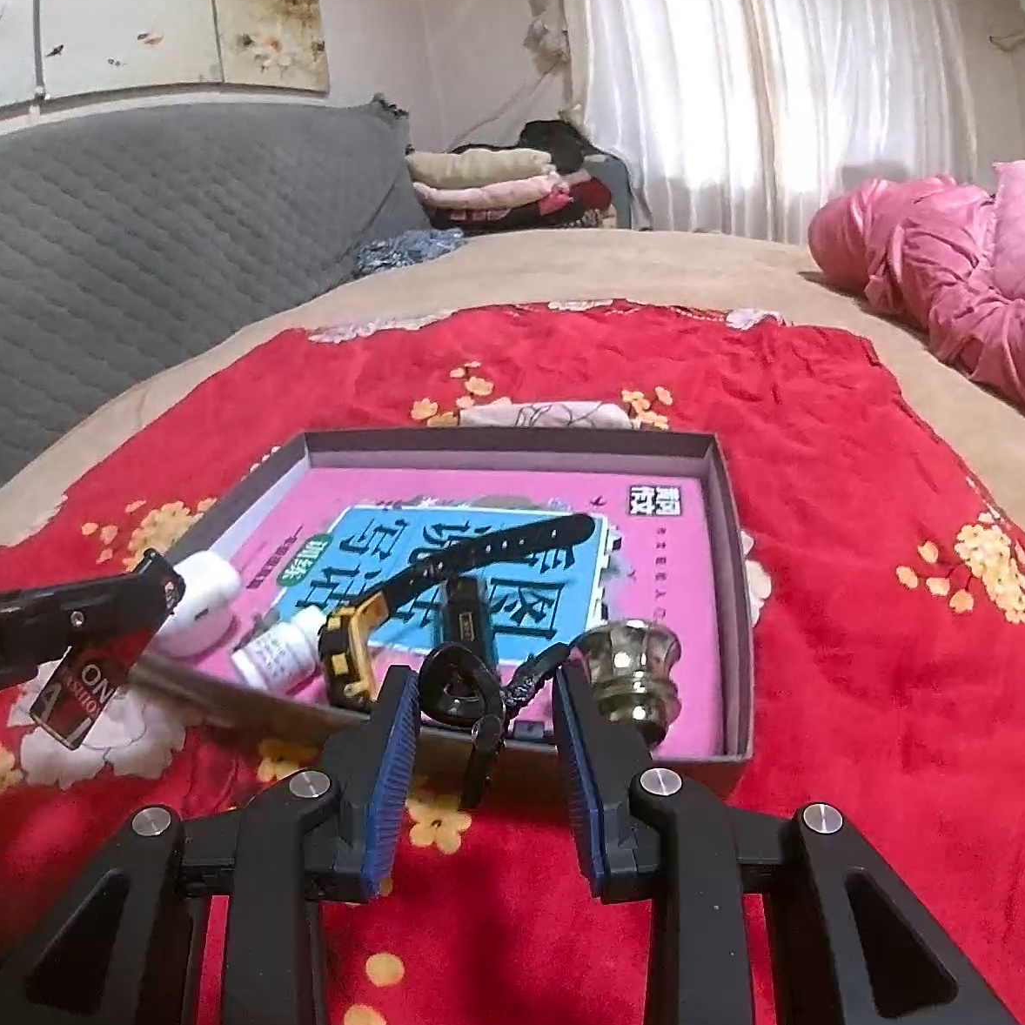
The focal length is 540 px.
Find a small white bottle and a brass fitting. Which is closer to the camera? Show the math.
Small white bottle: pixel (278, 655), depth ≈ 21.3 cm
Brass fitting: pixel (626, 671), depth ≈ 16.8 cm
Compare the depths: 16.8 < 21.3
Closer: brass fitting
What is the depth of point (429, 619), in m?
0.253
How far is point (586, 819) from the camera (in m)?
0.073
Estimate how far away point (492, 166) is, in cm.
155.4
